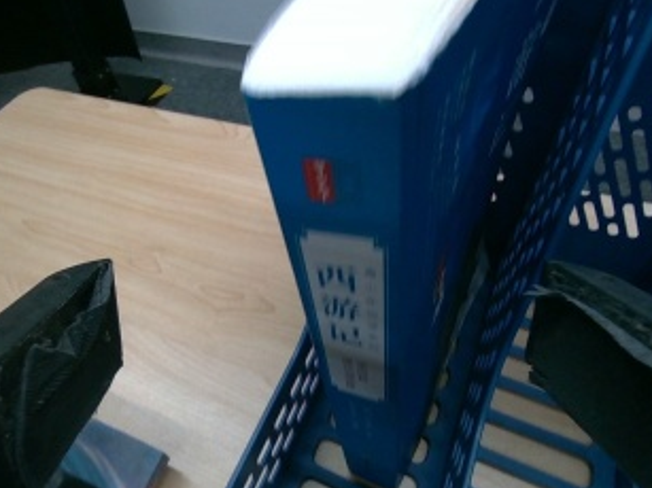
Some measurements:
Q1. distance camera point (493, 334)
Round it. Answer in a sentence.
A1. Point (493, 334) sits about 24 cm away.

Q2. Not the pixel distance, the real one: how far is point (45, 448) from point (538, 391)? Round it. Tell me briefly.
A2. roughly 29 cm

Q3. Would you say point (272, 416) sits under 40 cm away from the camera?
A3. Yes.

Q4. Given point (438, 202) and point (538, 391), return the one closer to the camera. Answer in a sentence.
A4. That would be point (438, 202).

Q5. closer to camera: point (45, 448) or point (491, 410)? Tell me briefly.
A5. Closer: point (45, 448)

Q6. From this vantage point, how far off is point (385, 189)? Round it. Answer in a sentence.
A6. I'd estimate 9 cm.

